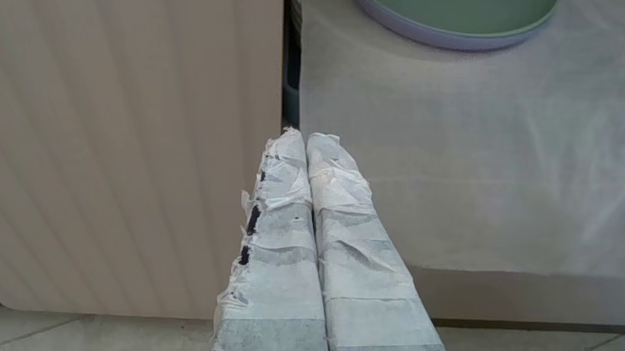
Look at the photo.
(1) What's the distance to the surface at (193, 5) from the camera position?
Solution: In camera coordinates, the surface at (193, 5) has a depth of 29.6 cm.
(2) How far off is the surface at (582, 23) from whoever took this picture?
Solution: From where the picture was taken, the surface at (582, 23) is about 46.2 cm away.
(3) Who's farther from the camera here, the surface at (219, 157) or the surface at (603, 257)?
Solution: Of the pair the surface at (219, 157) and the surface at (603, 257), the one farther out is the surface at (603, 257).
